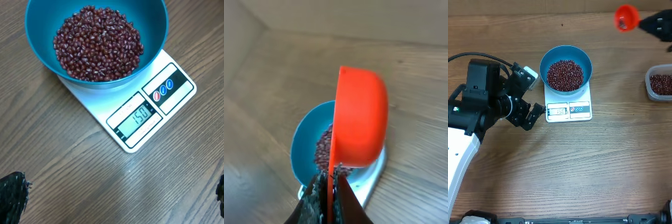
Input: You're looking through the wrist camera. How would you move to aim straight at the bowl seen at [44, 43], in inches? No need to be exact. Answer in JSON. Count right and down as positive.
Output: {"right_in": -4, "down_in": -2}
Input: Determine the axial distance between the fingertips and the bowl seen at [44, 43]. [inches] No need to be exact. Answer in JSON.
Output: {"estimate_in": 8}
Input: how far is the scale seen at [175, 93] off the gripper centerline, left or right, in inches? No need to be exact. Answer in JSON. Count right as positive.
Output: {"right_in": 3}
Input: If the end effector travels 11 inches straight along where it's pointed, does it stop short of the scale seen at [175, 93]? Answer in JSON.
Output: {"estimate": false}
